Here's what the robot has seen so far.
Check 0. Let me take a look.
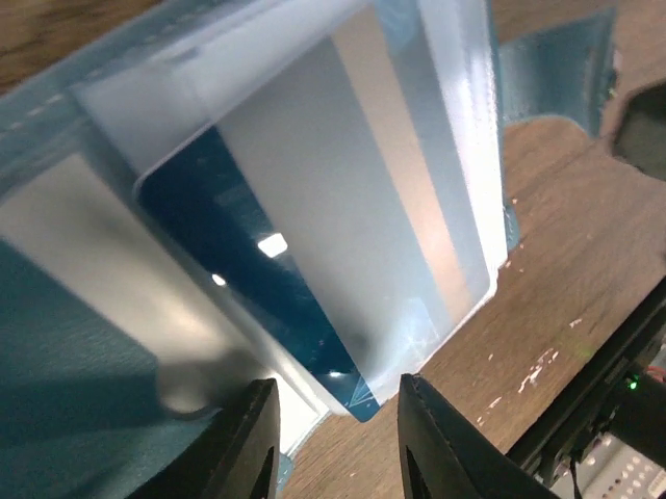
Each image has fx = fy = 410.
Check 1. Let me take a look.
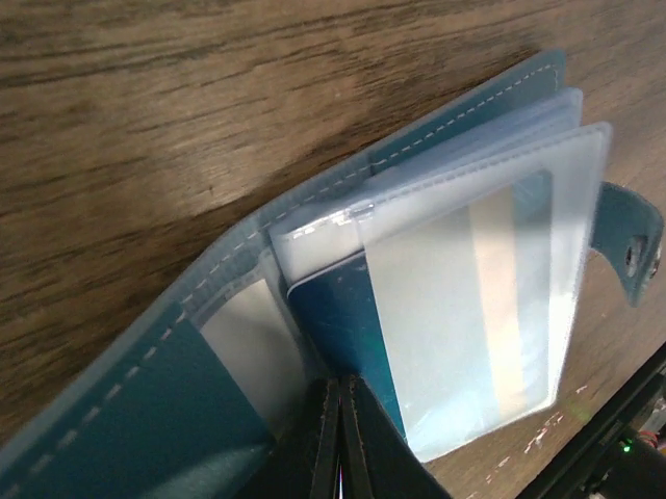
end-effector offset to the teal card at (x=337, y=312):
Left: 0 cm, up: 3 cm, back: 1 cm
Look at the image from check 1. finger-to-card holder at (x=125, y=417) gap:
5 cm
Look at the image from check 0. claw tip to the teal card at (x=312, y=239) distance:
4 cm
